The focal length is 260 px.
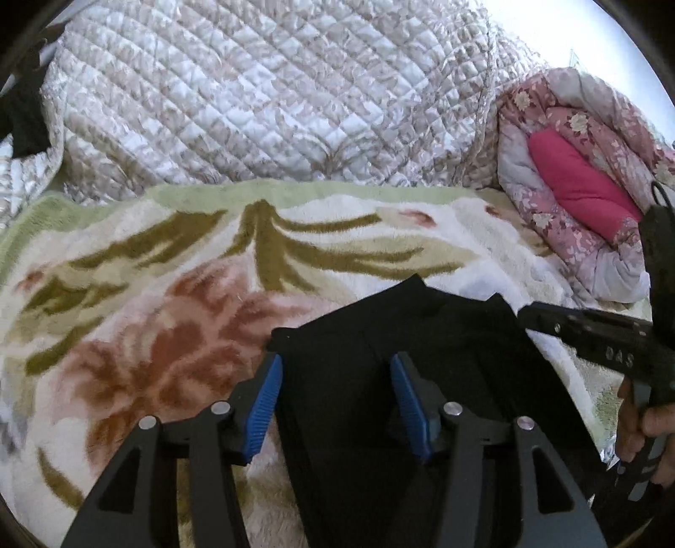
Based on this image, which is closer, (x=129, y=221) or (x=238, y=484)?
(x=238, y=484)

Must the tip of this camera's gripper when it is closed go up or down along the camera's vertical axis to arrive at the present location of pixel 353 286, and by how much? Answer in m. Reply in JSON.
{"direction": "up", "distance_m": 0.038}

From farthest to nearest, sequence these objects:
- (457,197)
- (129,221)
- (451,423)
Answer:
(457,197) → (129,221) → (451,423)

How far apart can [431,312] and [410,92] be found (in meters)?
0.359

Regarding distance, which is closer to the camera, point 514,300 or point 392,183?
point 514,300

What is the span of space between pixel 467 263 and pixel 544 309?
121 mm

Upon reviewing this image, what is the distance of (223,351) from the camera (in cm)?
15.7

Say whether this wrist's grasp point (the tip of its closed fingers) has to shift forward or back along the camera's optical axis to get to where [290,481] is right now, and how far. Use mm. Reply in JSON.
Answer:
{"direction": "back", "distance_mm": 22}

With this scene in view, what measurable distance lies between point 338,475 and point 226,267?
18.5cm

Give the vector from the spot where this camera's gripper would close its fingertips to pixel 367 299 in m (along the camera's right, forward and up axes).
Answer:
(0.026, 0.065, 0.028)

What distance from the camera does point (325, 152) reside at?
353 mm

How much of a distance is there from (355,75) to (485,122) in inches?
11.01

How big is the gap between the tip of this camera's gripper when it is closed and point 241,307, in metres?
0.091

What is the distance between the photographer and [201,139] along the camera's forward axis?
0.953 ft

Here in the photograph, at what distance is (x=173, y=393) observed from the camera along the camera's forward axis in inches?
5.10

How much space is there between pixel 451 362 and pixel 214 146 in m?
0.384

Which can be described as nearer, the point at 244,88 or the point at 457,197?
the point at 244,88

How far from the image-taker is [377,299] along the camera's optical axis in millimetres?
194

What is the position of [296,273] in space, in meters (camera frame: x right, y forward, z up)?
(-0.034, 0.237, 0.015)

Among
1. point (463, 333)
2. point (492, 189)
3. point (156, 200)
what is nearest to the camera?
point (463, 333)

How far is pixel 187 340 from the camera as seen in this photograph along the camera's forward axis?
156 mm

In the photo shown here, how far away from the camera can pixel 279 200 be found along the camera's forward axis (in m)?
0.307

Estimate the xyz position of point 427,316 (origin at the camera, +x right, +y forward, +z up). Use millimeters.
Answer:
(67, 175, -19)

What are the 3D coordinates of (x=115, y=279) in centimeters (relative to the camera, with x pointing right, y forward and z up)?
(-20.3, 17.9, 1.0)

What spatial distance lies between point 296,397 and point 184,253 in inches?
7.58

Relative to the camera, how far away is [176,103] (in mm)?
248

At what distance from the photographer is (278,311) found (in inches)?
7.74
